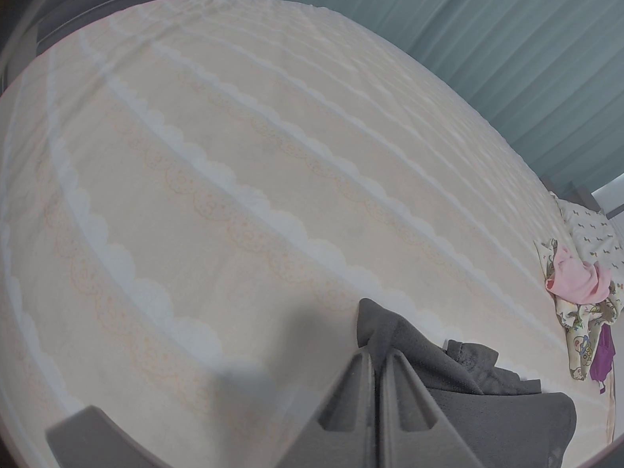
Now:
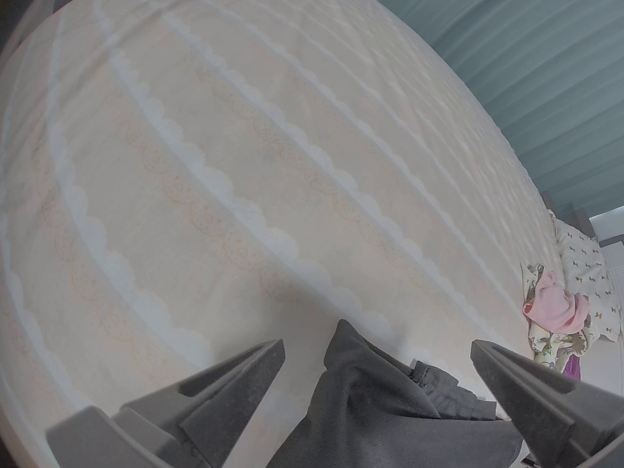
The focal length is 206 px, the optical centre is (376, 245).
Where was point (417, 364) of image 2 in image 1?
[450, 344]
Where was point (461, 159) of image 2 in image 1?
[455, 147]
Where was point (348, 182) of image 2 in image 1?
[349, 168]
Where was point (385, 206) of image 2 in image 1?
[389, 188]
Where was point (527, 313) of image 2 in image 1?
[550, 289]
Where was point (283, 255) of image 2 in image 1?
[292, 236]
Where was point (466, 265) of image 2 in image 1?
[480, 242]
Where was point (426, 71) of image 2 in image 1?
[407, 73]
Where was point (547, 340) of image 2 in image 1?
[576, 314]
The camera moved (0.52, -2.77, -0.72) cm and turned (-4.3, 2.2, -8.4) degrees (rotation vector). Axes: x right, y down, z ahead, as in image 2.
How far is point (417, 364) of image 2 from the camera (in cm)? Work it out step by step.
Match in image 1: (450, 344)
Lens distortion: too large to triangulate
Depth by eye ≈ 14.9 cm
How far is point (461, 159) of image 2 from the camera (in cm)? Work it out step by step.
Match in image 1: (455, 147)
Lens distortion: too large to triangulate
Depth by eye ≈ 33.8 cm
